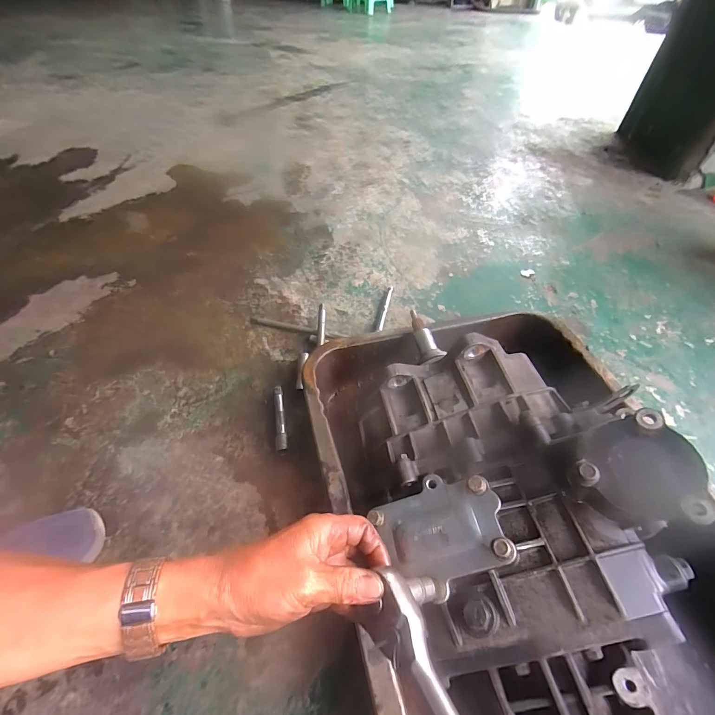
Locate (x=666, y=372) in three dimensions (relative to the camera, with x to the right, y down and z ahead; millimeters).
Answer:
(562, 27, 647)

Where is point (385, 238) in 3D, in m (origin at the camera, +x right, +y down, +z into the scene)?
(0.074, -0.315, 0.945)

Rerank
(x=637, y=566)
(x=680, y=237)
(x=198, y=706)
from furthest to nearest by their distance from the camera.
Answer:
(x=680, y=237), (x=198, y=706), (x=637, y=566)

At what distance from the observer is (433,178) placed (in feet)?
3.82

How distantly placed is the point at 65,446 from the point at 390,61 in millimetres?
2673

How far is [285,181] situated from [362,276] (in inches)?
21.73

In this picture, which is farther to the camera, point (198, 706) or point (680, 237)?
point (680, 237)

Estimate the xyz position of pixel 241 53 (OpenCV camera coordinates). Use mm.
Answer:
(-705, -1853, 2169)

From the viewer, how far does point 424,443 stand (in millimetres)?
395

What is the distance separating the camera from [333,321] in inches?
29.22

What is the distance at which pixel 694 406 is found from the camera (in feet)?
1.99

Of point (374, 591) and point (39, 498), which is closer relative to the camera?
point (374, 591)

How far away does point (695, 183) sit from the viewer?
1.06 meters

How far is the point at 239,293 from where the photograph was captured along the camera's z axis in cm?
79.9

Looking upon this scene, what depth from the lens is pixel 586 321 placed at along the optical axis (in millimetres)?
745

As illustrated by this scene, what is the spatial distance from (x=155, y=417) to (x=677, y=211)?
1.39 m

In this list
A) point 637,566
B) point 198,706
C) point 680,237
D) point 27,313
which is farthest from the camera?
point 680,237

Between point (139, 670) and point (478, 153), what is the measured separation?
1.52 metres

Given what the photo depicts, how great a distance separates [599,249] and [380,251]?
0.56 metres

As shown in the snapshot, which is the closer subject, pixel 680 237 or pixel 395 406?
pixel 395 406

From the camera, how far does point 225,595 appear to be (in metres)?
0.23

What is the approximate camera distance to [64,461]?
0.54 m

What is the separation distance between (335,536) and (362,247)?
0.77m
